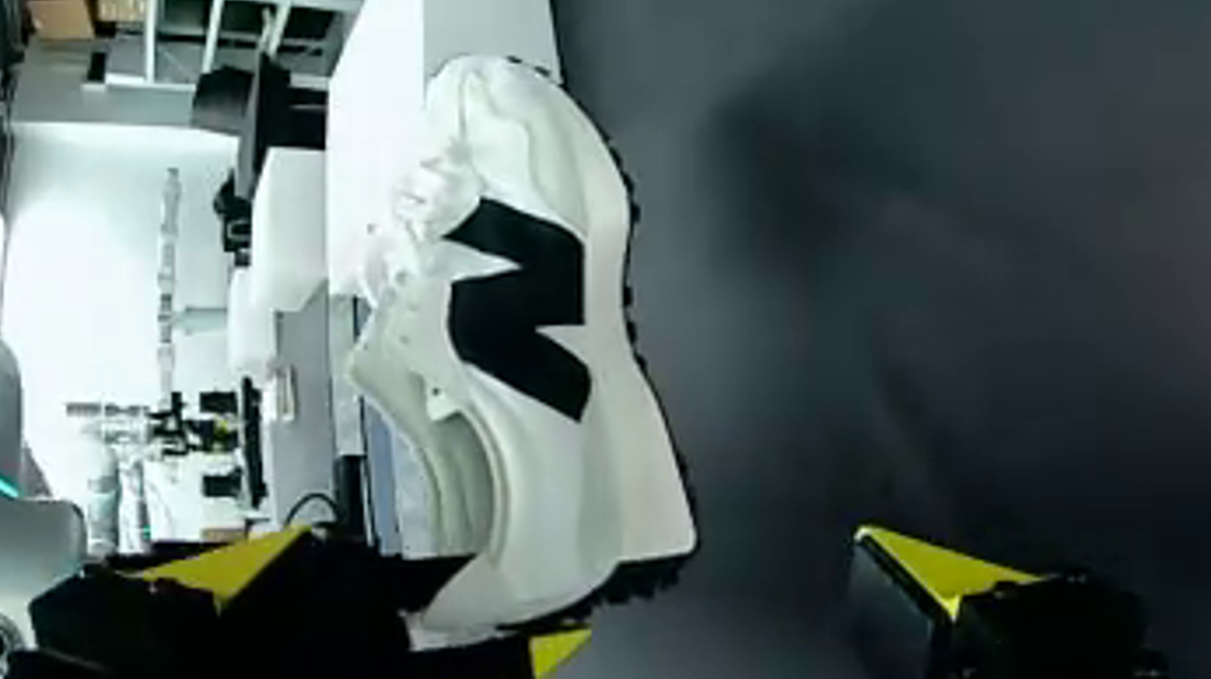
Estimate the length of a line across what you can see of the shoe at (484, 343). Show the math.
Physical size: about 12.8 cm
Endpoints: (347, 371), (626, 316)
Size in the image = sqrt((626 - 347)^2 + (371 - 316)^2) = 284 px
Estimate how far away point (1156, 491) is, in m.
0.23
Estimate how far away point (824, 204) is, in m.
0.41
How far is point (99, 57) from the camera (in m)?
4.25
